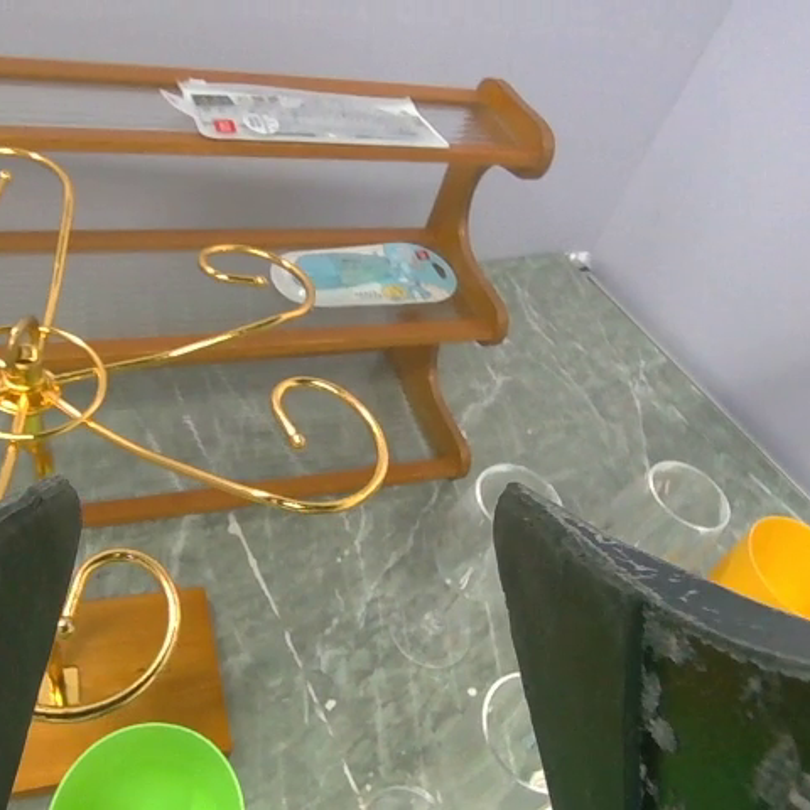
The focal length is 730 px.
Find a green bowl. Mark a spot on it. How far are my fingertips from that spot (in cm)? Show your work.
Where the fingertips would meet: pixel (283, 495), depth ≈ 14.9 cm
Green bowl: pixel (154, 766), depth ≈ 34.2 cm
Forward = object depth - fingertip depth = 34.2 - 14.9 = 19.3 cm
Right of the fingertips ≈ -6.9 cm
Down from the fingertips ≈ 15.1 cm
Distance = sqrt(forward^2 + right^2 + down^2) = sqrt(19.3^2 + (-6.9)^2 + 15.1^2) = 25.5 cm
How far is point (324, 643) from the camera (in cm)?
55.5
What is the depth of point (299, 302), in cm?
57.6
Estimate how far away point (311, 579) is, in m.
0.590
